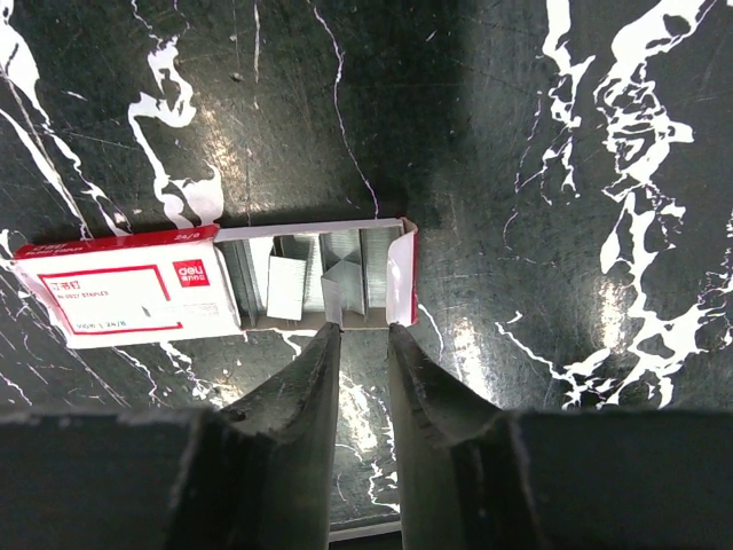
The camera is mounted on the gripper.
Say the depth of the spot at pixel (31, 287). Use centimetres. approx. 14.9 centimetres
Is it the case that the spot at pixel (212, 116) is closer to the camera than the spot at pixel (499, 256)? True or false? true
The spot at pixel (96, 91) further away than the spot at pixel (600, 316)? True or false? false
Please tell me the depth of the spot at pixel (144, 259) as seen from the camera. Use centimetres. approx. 14.3 centimetres
Let me check the distance from the spot at pixel (499, 256) to the spot at pixel (31, 287). Use centimetres. approx. 16.0 centimetres
